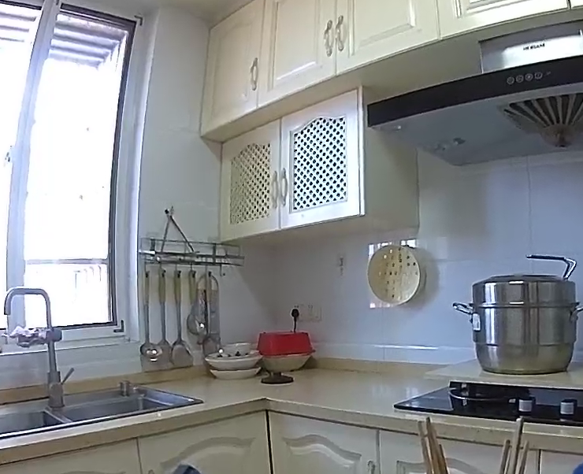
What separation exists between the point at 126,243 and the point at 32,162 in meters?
0.474

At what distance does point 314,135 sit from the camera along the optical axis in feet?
5.235

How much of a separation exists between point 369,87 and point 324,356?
3.290ft

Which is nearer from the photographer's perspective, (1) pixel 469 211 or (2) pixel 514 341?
(2) pixel 514 341

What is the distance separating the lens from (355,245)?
5.776 feet

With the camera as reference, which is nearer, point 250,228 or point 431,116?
point 431,116

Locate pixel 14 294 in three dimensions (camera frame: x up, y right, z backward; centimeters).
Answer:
(-12.7, -85.8, -130.9)

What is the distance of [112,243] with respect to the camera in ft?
5.620

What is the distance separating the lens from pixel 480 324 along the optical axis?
1077mm

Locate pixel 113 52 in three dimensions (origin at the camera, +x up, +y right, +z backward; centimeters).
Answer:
(76.5, -73.9, -177.7)

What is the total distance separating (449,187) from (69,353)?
136.6cm

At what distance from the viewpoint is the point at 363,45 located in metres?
1.360

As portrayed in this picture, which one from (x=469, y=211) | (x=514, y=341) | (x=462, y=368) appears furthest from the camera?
(x=469, y=211)

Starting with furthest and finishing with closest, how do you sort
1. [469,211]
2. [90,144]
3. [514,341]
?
[90,144], [469,211], [514,341]

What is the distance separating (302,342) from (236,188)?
2.113ft

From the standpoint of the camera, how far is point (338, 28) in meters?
1.443

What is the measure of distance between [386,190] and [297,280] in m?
0.628

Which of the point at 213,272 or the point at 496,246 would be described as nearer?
the point at 496,246

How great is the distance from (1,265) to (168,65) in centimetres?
98.9

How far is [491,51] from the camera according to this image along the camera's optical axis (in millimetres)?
1110

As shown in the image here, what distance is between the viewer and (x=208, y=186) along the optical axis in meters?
1.927

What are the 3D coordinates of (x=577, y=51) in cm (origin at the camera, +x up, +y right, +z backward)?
(47.2, 62.9, -93.7)

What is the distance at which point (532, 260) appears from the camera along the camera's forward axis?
4.228ft
